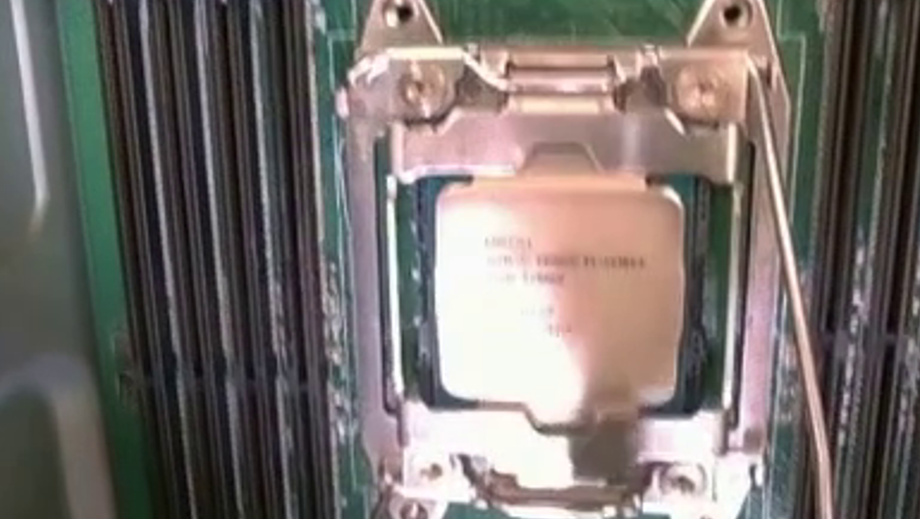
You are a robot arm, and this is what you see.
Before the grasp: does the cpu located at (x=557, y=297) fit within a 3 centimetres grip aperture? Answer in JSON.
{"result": false}
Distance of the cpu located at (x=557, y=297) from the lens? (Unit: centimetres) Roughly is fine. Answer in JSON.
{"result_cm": 16}
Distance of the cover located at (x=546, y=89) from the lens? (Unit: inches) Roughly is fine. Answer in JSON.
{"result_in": 6}
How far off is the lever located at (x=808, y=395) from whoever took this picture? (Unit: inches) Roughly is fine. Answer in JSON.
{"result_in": 7}
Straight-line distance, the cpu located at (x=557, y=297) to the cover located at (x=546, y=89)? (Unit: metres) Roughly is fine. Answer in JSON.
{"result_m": 0.03}
